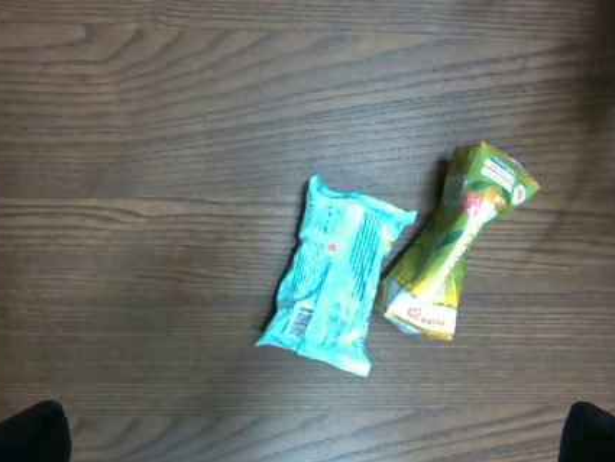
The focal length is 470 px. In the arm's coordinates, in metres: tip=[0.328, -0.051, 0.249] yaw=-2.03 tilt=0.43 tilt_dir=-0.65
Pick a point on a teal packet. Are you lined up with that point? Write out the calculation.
Teal packet: pixel (352, 226)
Spot straight below the gripper: (275, 297)
Offset right in the picture ≈ 0.052 m
Offset up in the picture ≈ 0.051 m
Picture right, in the arm's axes = (cos(yaw), sin(yaw)) = (cos(-2.03), sin(-2.03)) = (-0.443, -0.896)
Picture up, in the arm's axes = (-sin(yaw), cos(yaw)) = (0.896, -0.443)
Move = offset right · picture right + offset up · picture up = 0.052 · (-0.443, -0.896) + 0.051 · (0.896, -0.443) = (0.023, -0.069) m
New position = tip + move = (0.328, -0.051) + (0.023, -0.069) = (0.351, -0.120) m
Distance to move = √(0.023² + (-0.069)²) = 0.073 m
Lined up (within 0.02 m)? 0.073 ≥ 0.02, so no
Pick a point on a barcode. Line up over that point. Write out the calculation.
Barcode: pixel (303, 312)
Spot straight below the gripper: (275, 297)
Offset right in the picture ≈ 0.019 m
Offset up in the picture ≈ -0.009 m
Picture right, in the arm's axes = (cos(yaw), sin(yaw)) = (cos(-2.03), sin(-2.03)) = (-0.443, -0.896)
Picture up, in the arm's axes = (-sin(yaw), cos(yaw)) = (0.896, -0.443)
Move = offset right · picture right + offset up · picture up = 0.019 · (-0.443, -0.896) + (-0.009) · (0.896, -0.443) = (-0.016, -0.013) m
New position = tip + move = (0.328, -0.051) + (-0.016, -0.013) = (0.312, -0.064) m
Distance to move = √((-0.016)² + (-0.013)²) = 0.021 m
Lined up already (within 0.02 m)? 0.021 ≥ 0.02, so no
